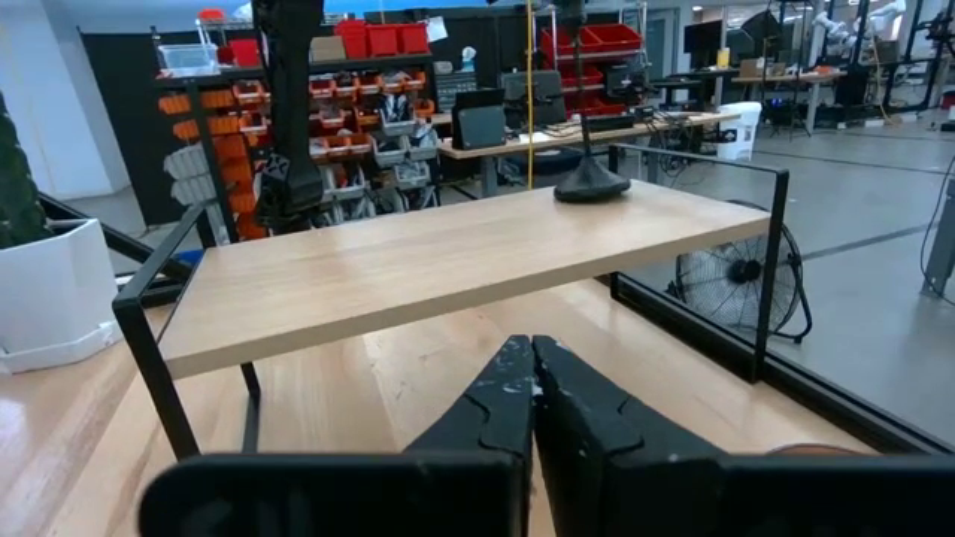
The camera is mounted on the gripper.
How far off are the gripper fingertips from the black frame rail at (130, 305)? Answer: 19.8cm from the fingertips.
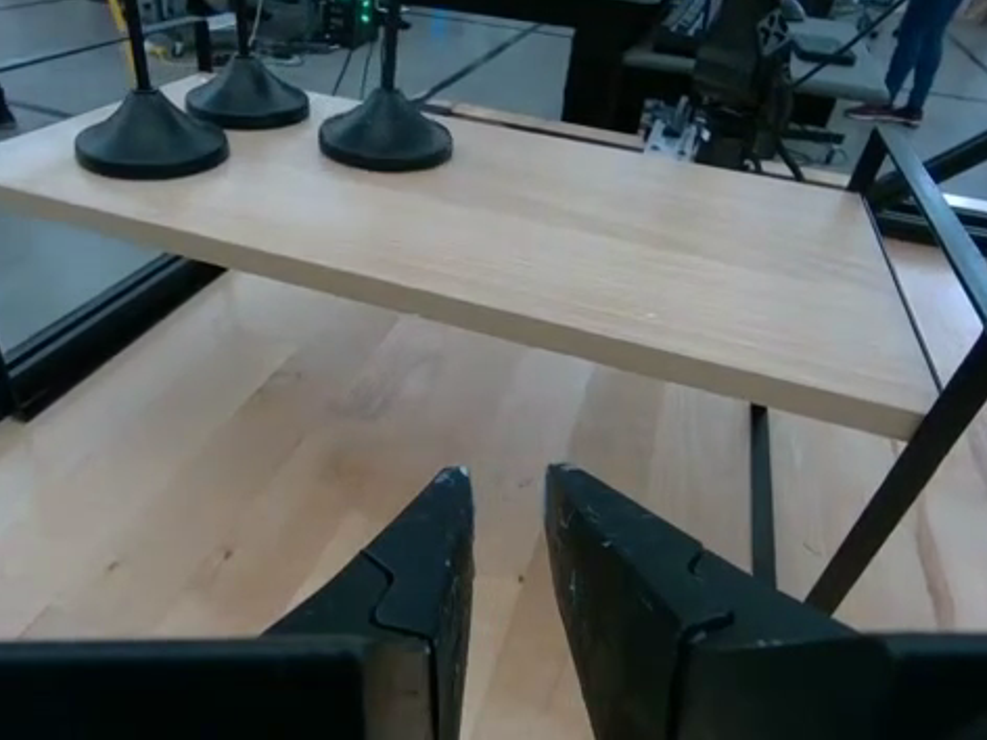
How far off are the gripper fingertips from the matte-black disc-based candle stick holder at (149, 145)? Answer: 26.5cm from the fingertips.
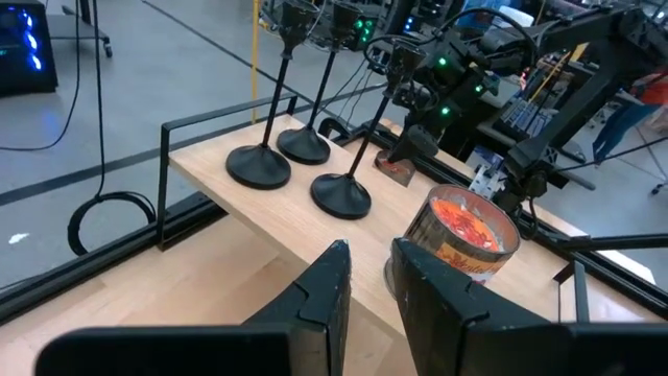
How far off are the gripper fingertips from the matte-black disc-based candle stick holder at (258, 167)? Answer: 25.3cm from the fingertips.
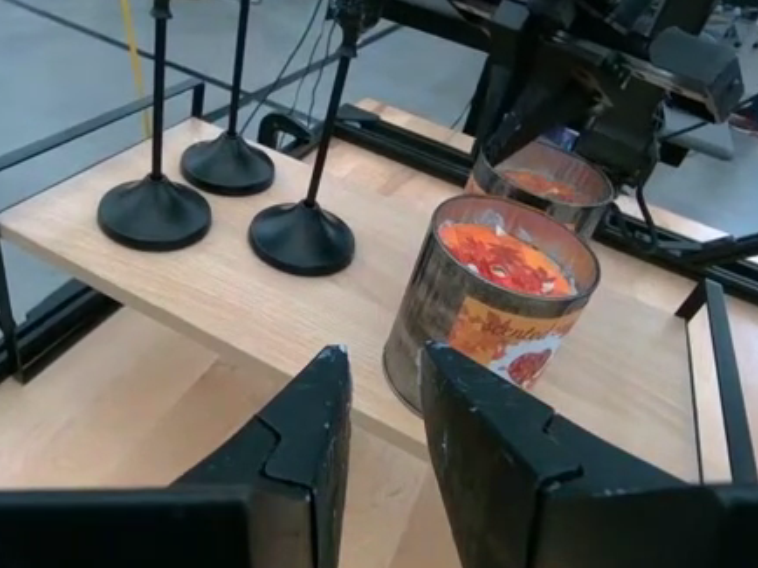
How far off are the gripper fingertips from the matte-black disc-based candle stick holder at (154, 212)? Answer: 25.7cm from the fingertips.
